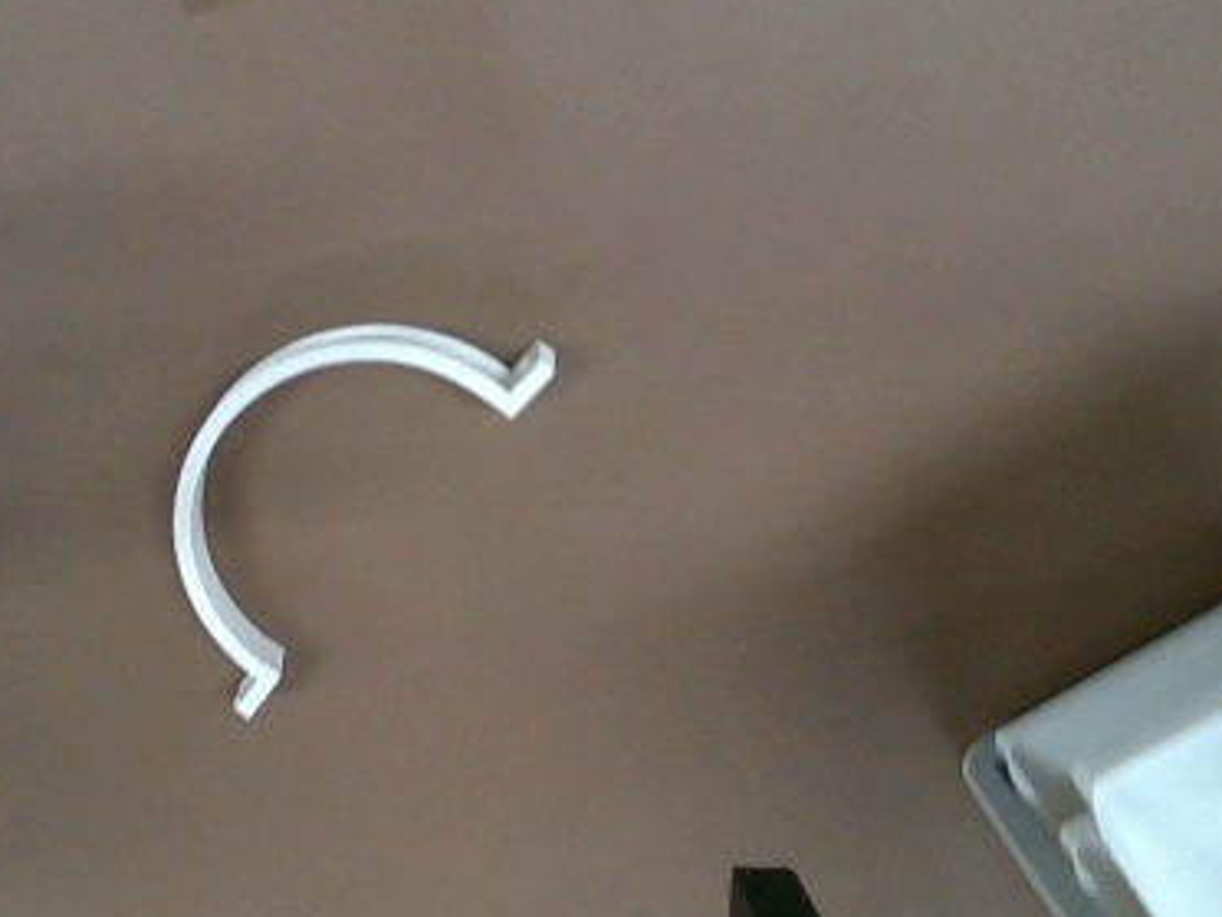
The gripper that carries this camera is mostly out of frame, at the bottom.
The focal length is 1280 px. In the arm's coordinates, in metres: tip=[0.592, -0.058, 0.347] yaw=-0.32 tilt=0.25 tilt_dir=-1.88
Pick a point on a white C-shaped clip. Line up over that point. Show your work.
White C-shaped clip: at (418, 350)
Where the gripper would land: (409, 276)
Error right in the image ≈ 0.003 m
Error up in the image ≈ -0.026 m
Image right, in the arm's axes = (cos(yaw), sin(yaw)) = (cos(-0.32), sin(-0.32)) = (0.949, -0.315)
Image up, in the arm's axes = (-sin(yaw), cos(yaw)) = (0.315, 0.949)
Move = error right * image right + error up * image up = 0.003 * (0.949, -0.315) + (-0.026) * (0.315, 0.949) = (-0.005, -0.026) m
Target = tip + move = (0.592, -0.058) + (-0.005, -0.026) = (0.587, -0.084) m
Length of the move = sqrt((-0.005)^2 + (-0.026)^2) = 0.026 m
Lined up to begin with (within 0.02 m)? 0.026 >= 0.02, so no
